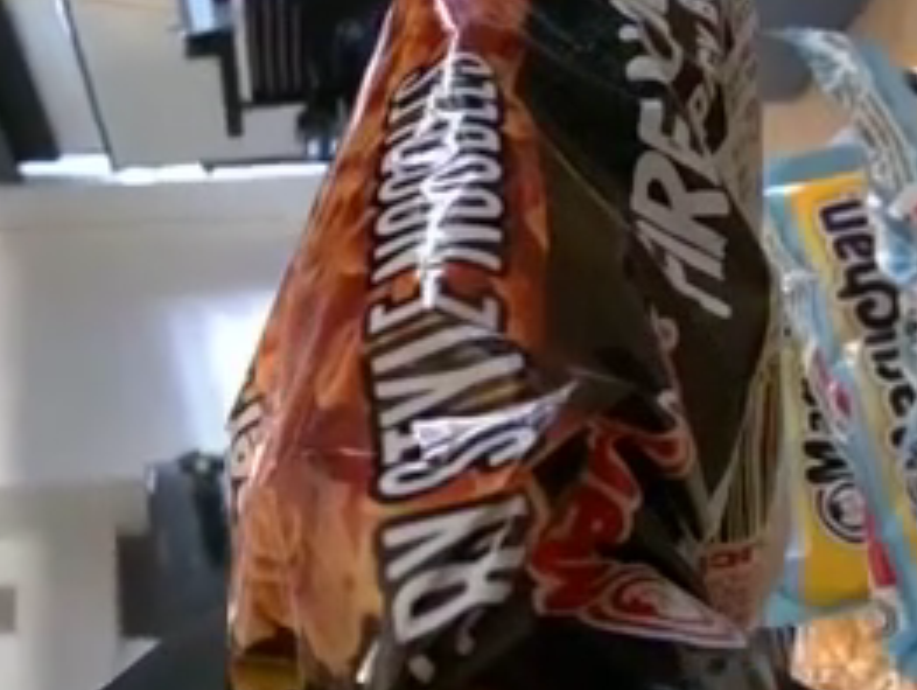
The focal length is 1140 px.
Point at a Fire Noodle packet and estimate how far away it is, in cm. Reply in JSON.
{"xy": [505, 436], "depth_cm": 7.1}
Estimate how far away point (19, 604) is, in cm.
421.3
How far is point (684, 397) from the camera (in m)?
0.079
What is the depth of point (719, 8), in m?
0.094
